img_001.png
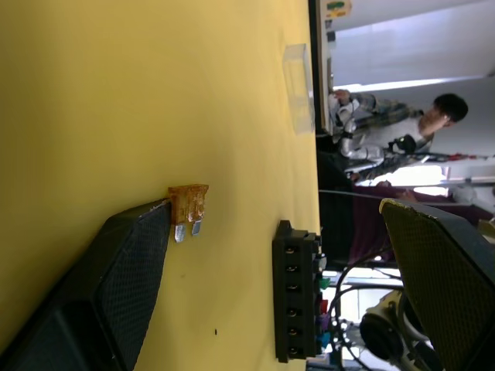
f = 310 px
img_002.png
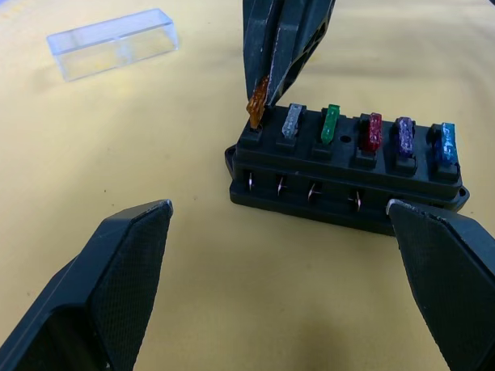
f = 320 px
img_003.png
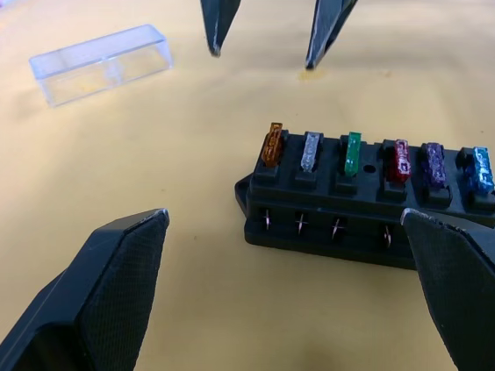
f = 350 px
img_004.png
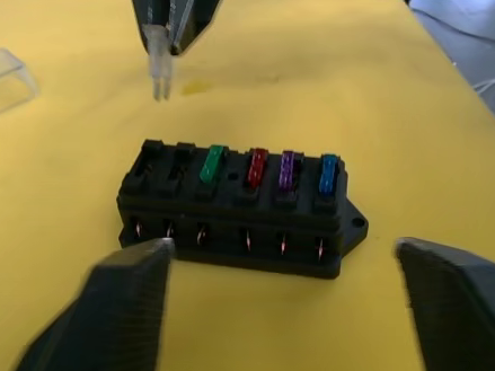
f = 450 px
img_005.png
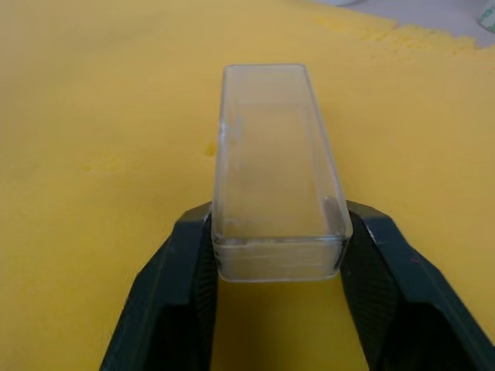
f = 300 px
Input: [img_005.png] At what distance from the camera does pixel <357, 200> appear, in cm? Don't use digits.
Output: eleven centimetres
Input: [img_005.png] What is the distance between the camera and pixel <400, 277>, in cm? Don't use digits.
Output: six centimetres
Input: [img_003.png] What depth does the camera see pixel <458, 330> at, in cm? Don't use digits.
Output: seven centimetres
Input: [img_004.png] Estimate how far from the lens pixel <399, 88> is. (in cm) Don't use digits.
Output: twenty-eight centimetres
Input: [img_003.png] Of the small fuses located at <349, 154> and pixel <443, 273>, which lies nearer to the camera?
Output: pixel <443, 273>
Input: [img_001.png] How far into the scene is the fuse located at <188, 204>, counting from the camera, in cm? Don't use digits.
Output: ten centimetres
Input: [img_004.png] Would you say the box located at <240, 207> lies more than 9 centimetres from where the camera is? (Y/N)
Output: Y
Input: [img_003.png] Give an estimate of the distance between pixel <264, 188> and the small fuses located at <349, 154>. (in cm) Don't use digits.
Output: four centimetres
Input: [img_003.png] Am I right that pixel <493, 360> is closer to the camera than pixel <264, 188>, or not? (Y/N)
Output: Y
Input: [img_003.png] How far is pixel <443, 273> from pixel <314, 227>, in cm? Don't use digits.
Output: six centimetres
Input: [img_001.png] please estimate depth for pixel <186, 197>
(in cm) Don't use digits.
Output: ten centimetres
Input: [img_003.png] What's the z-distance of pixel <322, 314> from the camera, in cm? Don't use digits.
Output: twelve centimetres
